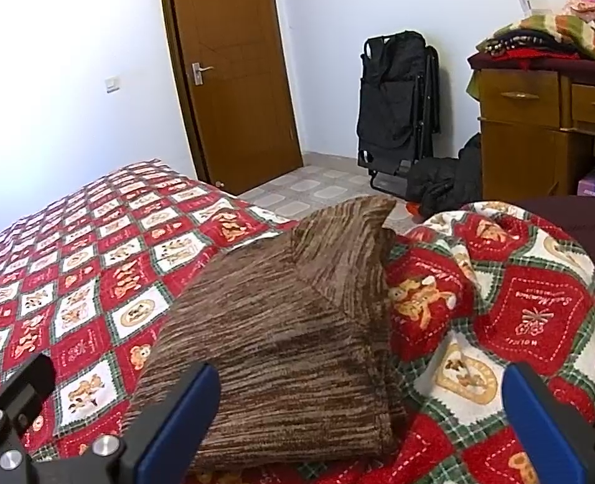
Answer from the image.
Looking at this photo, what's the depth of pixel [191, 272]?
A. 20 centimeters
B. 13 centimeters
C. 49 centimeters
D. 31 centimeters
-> C
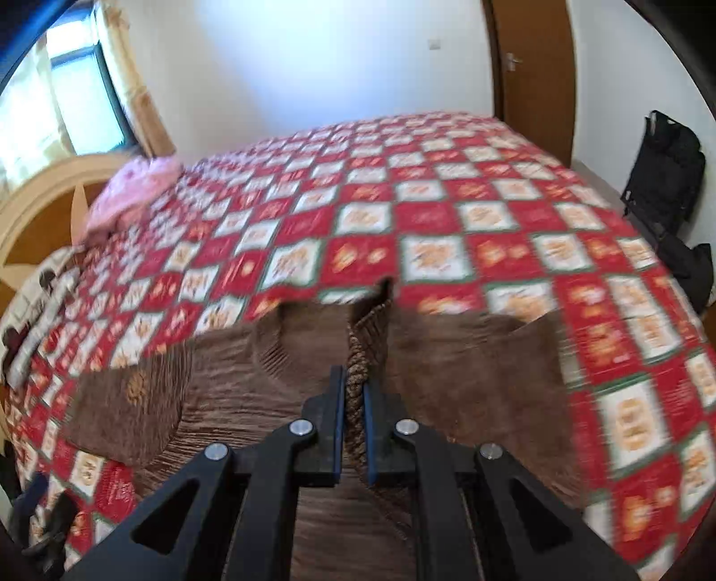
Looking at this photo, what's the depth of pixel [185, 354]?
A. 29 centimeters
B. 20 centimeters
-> A
